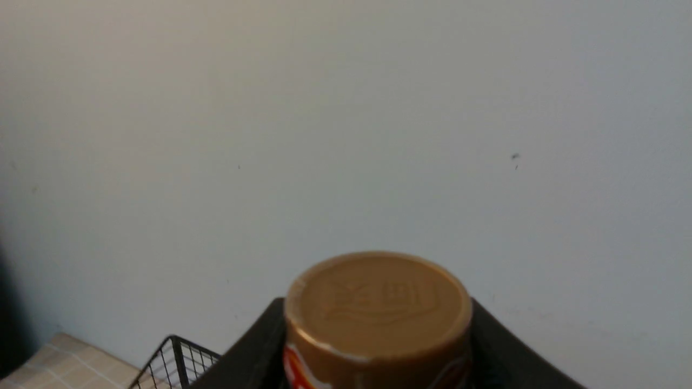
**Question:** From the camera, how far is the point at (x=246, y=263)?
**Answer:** Approximately 0.555 m.

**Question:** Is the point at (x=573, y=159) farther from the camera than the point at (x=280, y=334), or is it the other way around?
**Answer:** The point at (x=573, y=159).

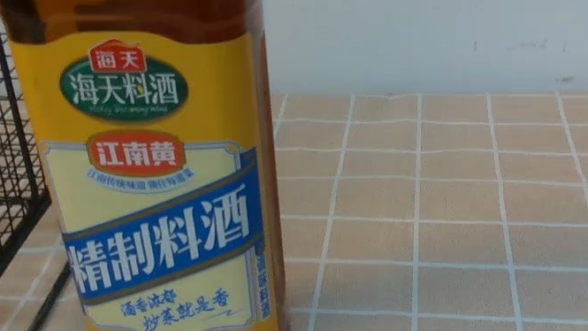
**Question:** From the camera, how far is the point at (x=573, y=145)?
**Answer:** Approximately 0.523 m.

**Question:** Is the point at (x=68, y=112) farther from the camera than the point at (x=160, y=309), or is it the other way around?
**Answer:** The point at (x=160, y=309).

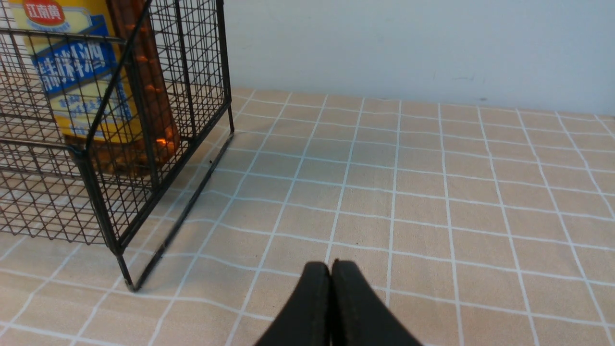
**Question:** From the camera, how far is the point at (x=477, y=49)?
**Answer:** Approximately 0.551 m.

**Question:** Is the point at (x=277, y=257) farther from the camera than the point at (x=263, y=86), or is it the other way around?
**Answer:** The point at (x=263, y=86).

